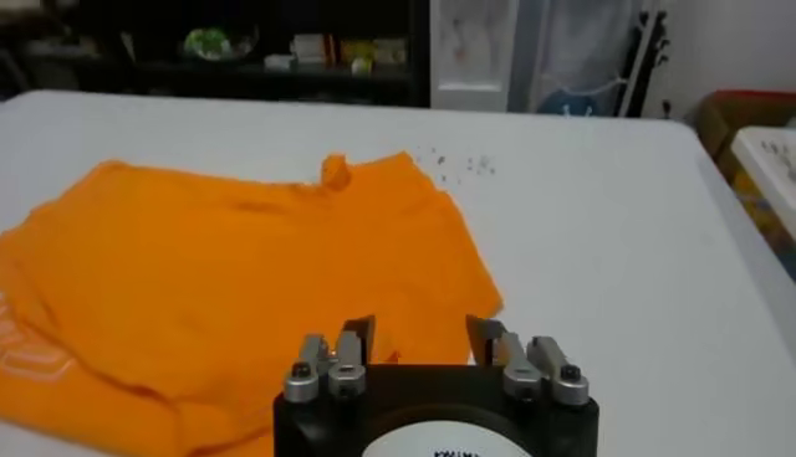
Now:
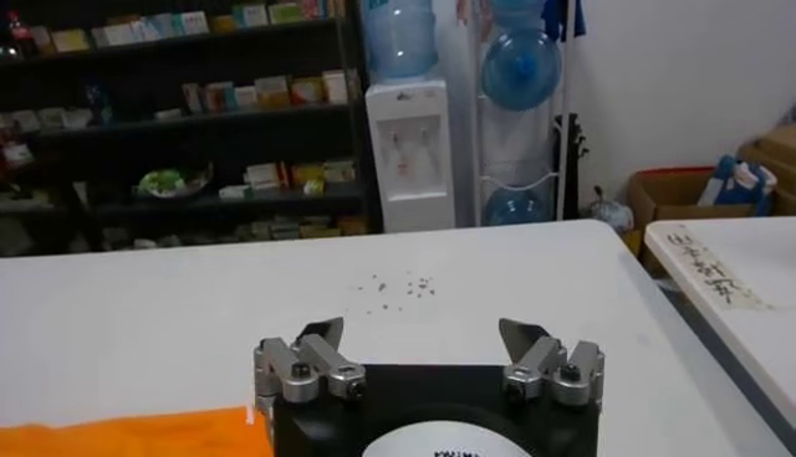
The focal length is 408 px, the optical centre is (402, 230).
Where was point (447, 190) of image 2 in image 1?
[502, 86]
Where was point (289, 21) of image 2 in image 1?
out of view
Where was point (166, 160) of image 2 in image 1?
[212, 19]
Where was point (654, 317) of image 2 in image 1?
[724, 223]
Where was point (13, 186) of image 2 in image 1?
[65, 29]
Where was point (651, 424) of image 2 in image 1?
[701, 314]
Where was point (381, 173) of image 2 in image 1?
[435, 57]
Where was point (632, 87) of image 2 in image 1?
out of view
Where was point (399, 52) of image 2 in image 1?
out of view
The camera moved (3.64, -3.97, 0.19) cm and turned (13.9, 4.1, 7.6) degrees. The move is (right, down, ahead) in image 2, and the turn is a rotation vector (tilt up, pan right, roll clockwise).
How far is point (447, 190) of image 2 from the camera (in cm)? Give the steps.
Match in image 1: (502, 86)
Lens distortion: small
Corrected for the turn = (502, 86) rotated by (-13.9, -4.1, -7.6) degrees = (455, 182)
Shift in x = 455 - 447 = 8 px, too small to triangulate
Depth ≈ 165.1 cm
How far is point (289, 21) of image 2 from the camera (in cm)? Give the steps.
Match in image 1: out of view, so can't triangulate
Depth ≈ 162.3 cm
